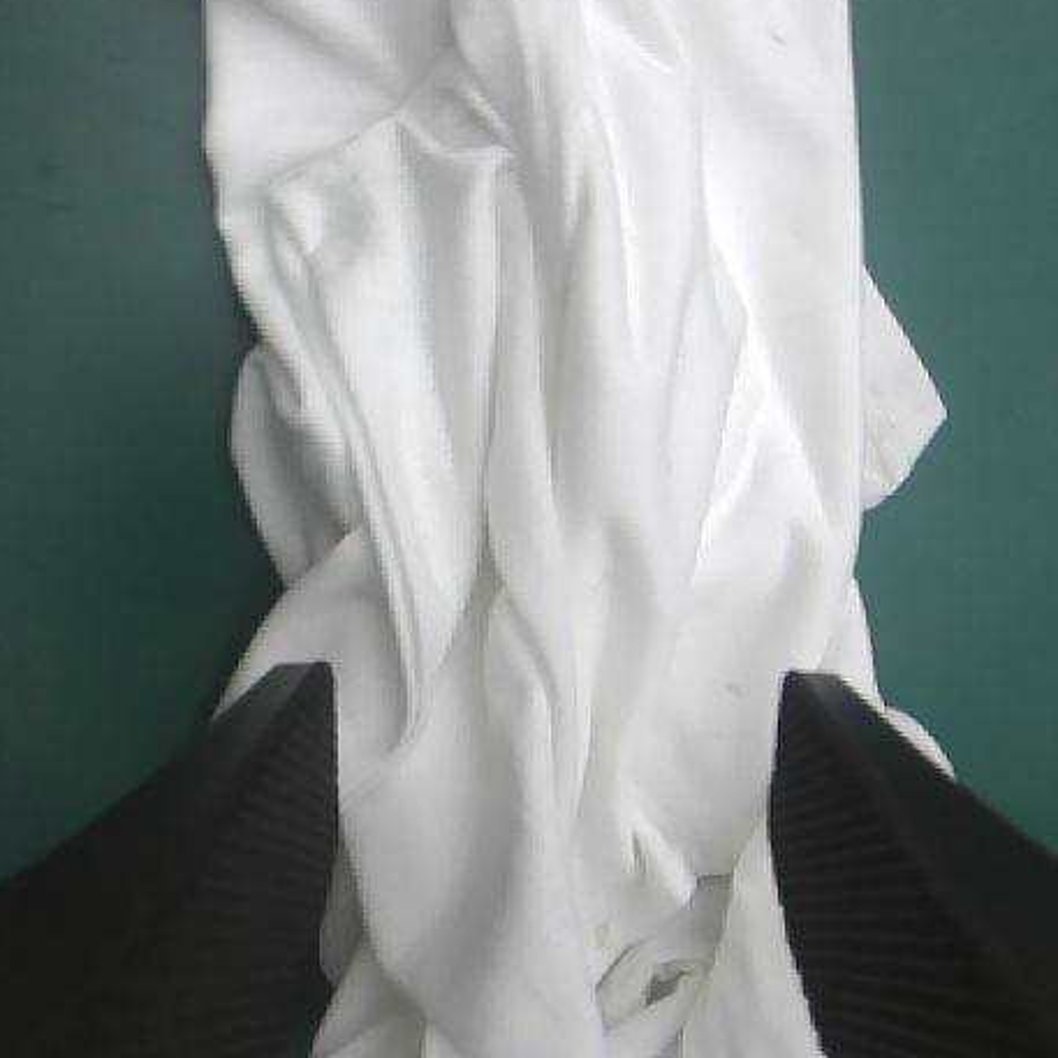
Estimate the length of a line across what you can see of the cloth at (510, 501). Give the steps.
Actual size: about 16.9 cm
Opposite edges: (250, 506), (884, 495)
Apparent size = sqrt((884 - 250)^2 + (506 - 495)^2) = 634 px
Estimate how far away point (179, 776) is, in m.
0.093
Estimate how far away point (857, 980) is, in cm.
9.6
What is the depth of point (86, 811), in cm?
25.6
